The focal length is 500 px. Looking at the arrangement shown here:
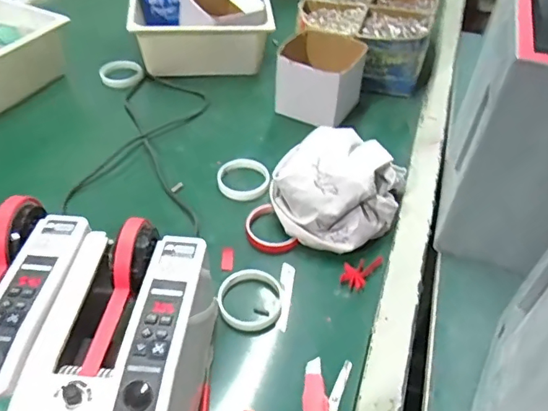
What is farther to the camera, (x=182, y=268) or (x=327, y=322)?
(x=327, y=322)

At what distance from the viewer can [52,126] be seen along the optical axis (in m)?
0.930

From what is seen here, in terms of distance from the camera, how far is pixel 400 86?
1.006 metres

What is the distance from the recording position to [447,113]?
96.7 centimetres

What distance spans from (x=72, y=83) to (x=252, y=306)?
0.668 meters

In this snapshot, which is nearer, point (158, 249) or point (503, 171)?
point (158, 249)

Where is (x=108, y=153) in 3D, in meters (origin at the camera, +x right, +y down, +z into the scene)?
(-0.290, -0.092, 0.872)

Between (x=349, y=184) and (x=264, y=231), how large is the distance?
143 millimetres

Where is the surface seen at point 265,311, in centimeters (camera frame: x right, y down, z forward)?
(-1.0, 13.7, 64.8)

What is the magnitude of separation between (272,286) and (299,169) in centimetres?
17.4

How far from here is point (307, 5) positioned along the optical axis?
1.062m

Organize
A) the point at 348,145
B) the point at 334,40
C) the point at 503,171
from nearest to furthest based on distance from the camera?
the point at 503,171 < the point at 348,145 < the point at 334,40

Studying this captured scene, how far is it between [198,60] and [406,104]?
434 mm

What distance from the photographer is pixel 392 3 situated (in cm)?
114.4

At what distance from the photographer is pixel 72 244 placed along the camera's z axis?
534 millimetres

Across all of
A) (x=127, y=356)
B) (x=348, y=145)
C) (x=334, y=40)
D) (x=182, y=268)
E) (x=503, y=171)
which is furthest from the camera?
(x=334, y=40)

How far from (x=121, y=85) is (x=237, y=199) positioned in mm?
415

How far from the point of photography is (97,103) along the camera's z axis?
979mm

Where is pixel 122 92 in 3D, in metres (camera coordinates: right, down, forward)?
(-0.305, -0.228, 1.007)

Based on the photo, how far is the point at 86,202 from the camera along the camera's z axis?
783 millimetres

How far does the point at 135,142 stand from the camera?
88.7 centimetres

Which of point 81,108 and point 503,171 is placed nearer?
point 503,171

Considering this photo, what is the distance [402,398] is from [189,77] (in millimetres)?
765
